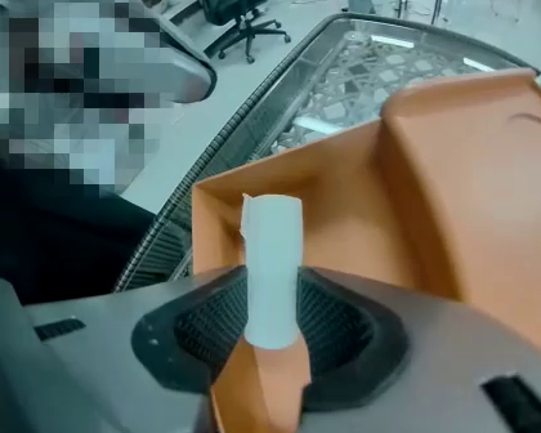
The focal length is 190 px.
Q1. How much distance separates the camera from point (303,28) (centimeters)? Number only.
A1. 122.4

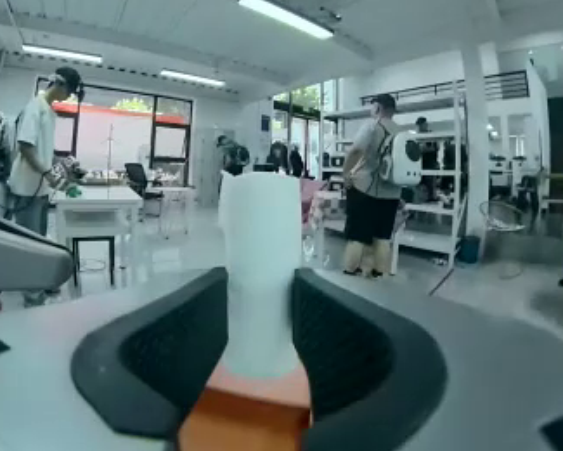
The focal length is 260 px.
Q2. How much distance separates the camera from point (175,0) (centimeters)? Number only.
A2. 204.4

